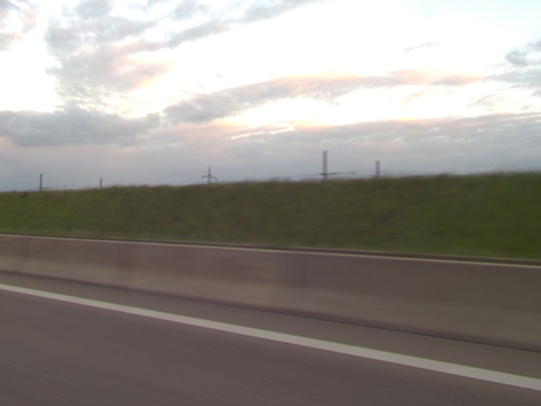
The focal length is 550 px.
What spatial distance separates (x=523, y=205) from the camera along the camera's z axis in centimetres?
2835

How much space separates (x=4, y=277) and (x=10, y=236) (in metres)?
2.15

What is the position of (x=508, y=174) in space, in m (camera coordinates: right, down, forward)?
(12.70, -1.51, 31.45)

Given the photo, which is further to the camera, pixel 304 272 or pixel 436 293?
pixel 304 272

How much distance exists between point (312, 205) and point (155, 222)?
1263 centimetres

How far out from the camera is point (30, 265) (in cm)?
1138

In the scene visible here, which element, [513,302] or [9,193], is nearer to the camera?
[513,302]

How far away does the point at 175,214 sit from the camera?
41212mm

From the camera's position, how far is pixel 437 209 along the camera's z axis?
30.6 metres

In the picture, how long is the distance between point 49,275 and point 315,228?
23.0 m

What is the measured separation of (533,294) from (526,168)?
90.4ft

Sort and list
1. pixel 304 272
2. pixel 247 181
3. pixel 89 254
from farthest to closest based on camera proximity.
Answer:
pixel 247 181, pixel 89 254, pixel 304 272

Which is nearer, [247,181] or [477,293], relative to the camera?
[477,293]

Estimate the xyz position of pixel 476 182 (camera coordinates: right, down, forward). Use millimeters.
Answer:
(11056, -1083, 31390)

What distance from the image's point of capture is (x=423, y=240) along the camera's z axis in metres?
28.6

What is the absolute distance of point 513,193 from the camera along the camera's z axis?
29.5m

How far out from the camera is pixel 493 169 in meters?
32.9

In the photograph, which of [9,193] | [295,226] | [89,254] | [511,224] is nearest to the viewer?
[89,254]

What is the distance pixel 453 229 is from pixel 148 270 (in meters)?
22.3

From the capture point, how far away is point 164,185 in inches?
1893

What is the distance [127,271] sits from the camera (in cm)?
959

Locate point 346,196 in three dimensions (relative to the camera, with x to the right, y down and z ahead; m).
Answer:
(4.62, -0.38, 35.08)

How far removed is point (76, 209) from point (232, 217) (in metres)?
19.2
